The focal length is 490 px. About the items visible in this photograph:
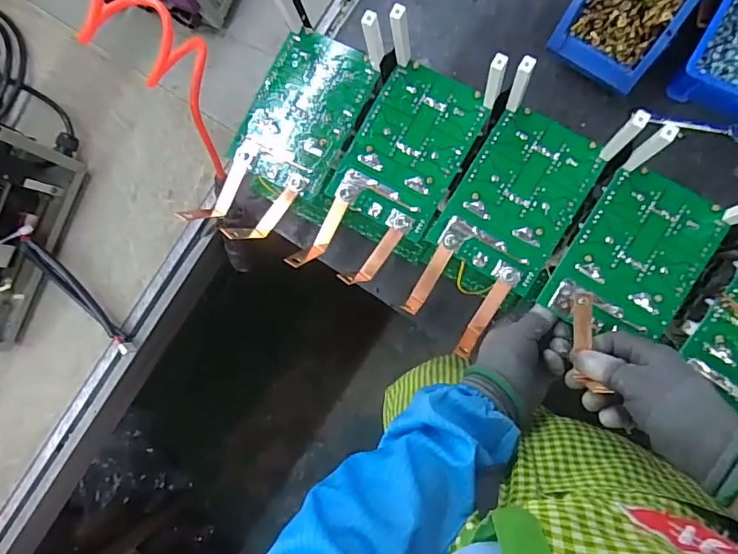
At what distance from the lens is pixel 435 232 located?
1.605 feet

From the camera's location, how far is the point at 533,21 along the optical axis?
0.624 metres

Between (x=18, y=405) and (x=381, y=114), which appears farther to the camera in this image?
(x=18, y=405)

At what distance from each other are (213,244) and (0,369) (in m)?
0.355

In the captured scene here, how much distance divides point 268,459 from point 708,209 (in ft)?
4.098

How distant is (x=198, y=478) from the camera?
134.7 cm

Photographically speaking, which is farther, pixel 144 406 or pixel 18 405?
pixel 144 406

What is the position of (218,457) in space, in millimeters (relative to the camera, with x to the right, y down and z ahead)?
(-424, 510, 1370)

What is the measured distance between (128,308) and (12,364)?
194 mm

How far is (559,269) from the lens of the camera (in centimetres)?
46.9

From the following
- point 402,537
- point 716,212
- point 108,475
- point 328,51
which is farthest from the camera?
point 108,475

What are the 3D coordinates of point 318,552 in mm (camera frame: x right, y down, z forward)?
(-33, 182, 320)

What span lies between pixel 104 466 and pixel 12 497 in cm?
57.8

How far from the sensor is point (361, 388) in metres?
1.353

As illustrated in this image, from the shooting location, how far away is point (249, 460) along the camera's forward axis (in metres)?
1.388

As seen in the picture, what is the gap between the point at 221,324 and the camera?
126.7cm

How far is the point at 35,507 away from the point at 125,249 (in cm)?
39.3

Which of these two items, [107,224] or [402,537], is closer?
[402,537]

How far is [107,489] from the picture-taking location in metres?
1.216

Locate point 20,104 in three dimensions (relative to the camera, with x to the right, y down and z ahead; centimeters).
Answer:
(-51.3, -25.3, 71.3)

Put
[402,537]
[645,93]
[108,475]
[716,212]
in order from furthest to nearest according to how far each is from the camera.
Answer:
1. [108,475]
2. [645,93]
3. [716,212]
4. [402,537]

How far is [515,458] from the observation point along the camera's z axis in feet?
1.387

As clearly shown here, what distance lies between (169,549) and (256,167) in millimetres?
1192
